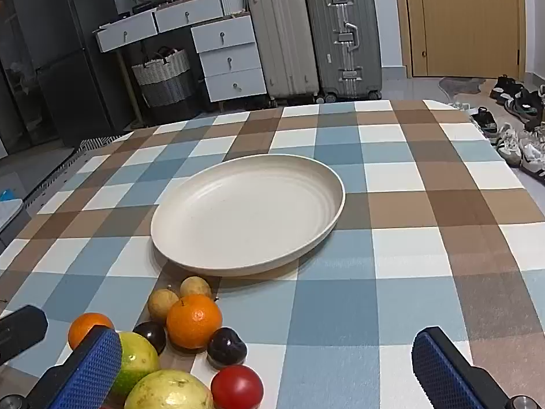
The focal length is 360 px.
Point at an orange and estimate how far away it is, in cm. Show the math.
Pixel: (193, 318)
Opposite edges: (175, 344), (210, 298)
Size in the image = sqrt((210 - 175)**2 + (344 - 298)**2) = 58 px
Physical size ~ 4.6 cm
Distance = focal length * physical size / size in the image = 360 * 4.6 / 58 = 28.6 cm
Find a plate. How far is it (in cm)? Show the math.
Pixel: (245, 216)
Opposite edges: (153, 242), (344, 188)
Size in the image = sqrt((344 - 153)**2 + (242 - 188)**2) = 198 px
Physical size ~ 21.4 cm
Distance = focal length * physical size / size in the image = 360 * 21.4 / 198 = 38.9 cm
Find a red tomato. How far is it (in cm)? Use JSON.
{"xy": [235, 386], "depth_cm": 21.6}
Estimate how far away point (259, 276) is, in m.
0.33
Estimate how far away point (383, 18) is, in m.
2.20
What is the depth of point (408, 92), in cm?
215.3
